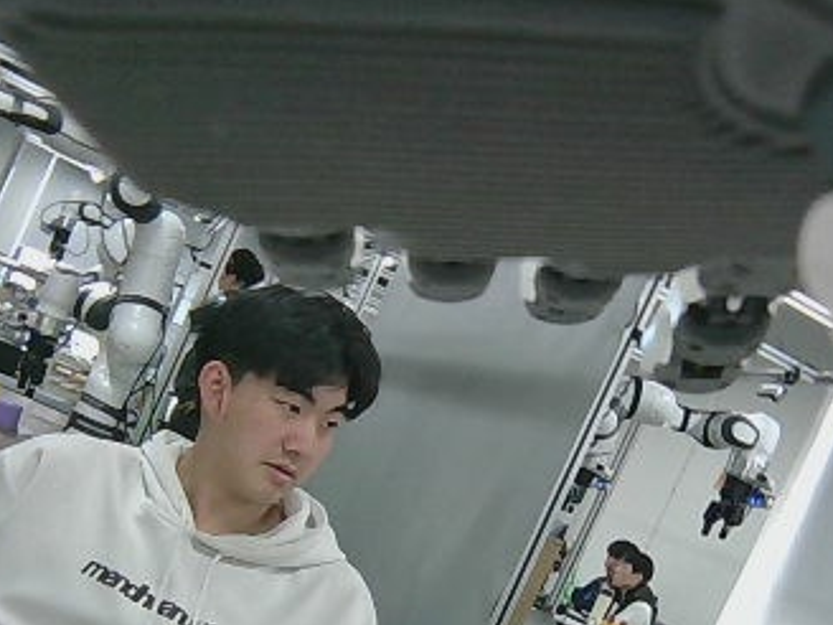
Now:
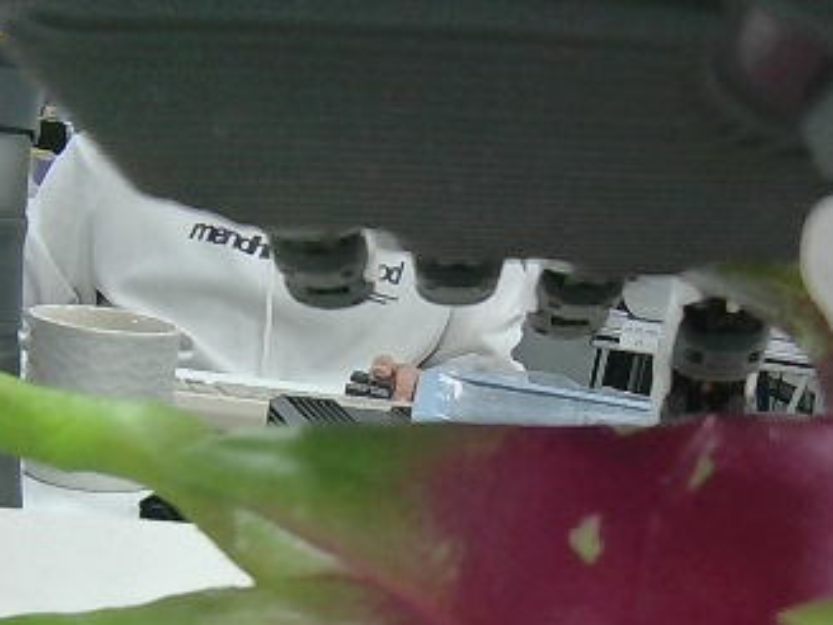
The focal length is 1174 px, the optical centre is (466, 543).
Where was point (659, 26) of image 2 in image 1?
on the gripper
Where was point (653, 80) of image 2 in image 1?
on the gripper
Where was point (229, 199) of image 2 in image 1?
on the gripper
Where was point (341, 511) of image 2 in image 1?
out of view
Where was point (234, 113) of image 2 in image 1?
on the gripper
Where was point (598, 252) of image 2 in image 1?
on the gripper
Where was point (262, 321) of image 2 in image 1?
out of view
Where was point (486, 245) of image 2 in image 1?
on the gripper
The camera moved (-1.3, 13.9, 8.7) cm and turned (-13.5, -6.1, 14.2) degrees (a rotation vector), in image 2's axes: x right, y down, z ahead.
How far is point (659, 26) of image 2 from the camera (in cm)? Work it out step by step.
In image 1: it moves with the camera, so can't triangulate
Estimated depth ≈ 7.9 cm
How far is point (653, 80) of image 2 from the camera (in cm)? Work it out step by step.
In image 1: it moves with the camera, so can't triangulate
Estimated depth ≈ 8.3 cm
